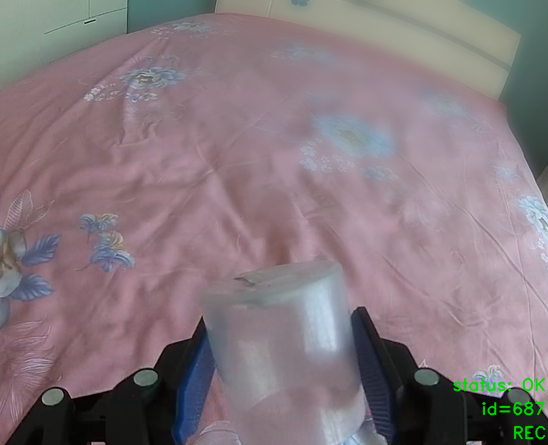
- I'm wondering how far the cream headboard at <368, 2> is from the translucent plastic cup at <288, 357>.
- 1934 mm
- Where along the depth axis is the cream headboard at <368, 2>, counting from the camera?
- 1450 mm
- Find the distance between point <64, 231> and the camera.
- 418 mm
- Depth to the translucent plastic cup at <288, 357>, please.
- 92 mm
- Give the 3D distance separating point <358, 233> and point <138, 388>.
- 477 mm
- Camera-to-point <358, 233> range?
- 516 mm
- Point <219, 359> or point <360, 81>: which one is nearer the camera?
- point <219, 359>
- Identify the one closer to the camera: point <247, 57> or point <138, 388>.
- point <138, 388>
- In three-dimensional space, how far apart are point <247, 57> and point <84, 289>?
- 1018 mm
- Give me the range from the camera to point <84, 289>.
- 365 mm
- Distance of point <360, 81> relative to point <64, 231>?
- 1082 mm
